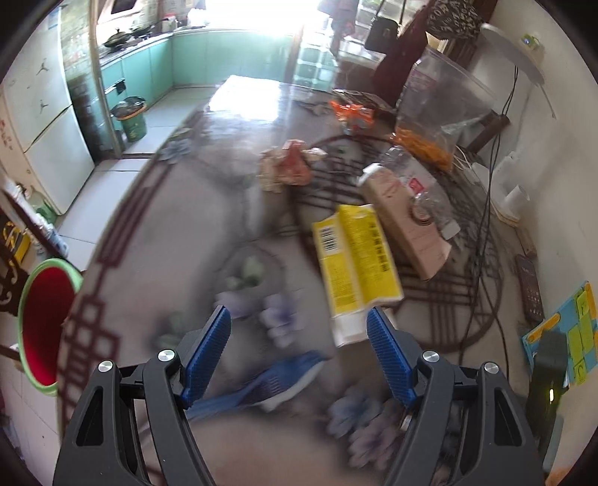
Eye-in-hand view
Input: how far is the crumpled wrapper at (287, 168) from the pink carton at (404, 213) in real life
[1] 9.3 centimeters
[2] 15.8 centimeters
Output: [2]
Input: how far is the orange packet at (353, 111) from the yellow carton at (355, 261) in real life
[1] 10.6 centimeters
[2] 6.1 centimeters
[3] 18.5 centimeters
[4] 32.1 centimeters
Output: [4]
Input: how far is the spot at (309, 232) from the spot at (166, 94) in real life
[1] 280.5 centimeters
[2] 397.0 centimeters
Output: [1]
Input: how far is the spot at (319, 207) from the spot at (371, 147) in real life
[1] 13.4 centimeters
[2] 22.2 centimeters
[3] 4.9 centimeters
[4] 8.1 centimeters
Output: [2]
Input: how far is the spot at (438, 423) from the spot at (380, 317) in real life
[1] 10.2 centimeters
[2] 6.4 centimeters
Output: [2]
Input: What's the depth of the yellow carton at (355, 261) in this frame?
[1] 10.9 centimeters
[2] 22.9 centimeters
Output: [2]
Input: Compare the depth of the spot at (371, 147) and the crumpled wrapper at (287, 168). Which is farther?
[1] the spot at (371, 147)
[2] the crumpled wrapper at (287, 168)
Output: [1]
